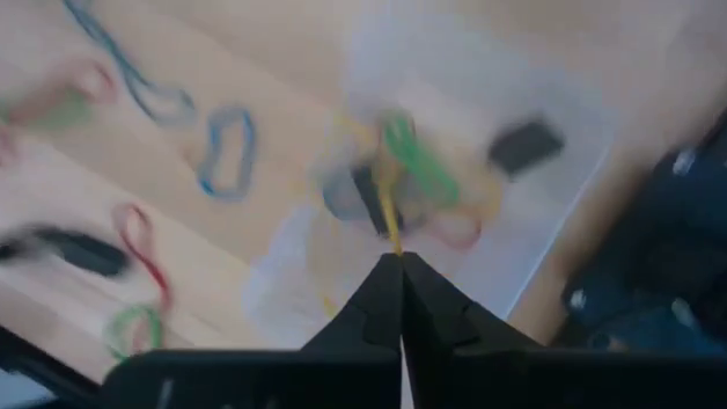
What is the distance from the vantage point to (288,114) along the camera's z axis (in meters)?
0.27

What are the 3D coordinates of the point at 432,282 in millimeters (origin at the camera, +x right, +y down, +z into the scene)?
(15, 17, 81)

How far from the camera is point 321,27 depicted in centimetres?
25.6

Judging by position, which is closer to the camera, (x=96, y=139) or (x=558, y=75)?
(x=558, y=75)

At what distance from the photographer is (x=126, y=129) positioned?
0.29 metres

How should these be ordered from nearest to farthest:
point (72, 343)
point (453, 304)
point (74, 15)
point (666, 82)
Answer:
point (453, 304), point (666, 82), point (74, 15), point (72, 343)

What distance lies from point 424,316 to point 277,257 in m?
0.24

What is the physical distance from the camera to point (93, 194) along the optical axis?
0.31 m

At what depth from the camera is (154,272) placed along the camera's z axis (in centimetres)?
31.8

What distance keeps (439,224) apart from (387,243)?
1.64 inches

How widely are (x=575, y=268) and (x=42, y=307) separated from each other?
46.3 centimetres

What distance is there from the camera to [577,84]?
0.24m

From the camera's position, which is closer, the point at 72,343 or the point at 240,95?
the point at 240,95

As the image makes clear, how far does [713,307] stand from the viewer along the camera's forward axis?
0.649 feet

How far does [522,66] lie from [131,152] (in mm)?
300

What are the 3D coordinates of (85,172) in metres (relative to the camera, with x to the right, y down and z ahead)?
(-0.232, -0.027, 0.305)

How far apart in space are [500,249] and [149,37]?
0.994 ft

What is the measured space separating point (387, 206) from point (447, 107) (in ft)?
0.27

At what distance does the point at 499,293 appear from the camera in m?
0.28

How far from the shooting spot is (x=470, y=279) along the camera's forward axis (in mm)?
282

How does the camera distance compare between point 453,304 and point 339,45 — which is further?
point 339,45

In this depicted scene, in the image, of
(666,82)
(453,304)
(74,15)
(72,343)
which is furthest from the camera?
(72,343)

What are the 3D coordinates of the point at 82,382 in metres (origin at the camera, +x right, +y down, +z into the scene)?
(-0.269, 0.171, 0.353)
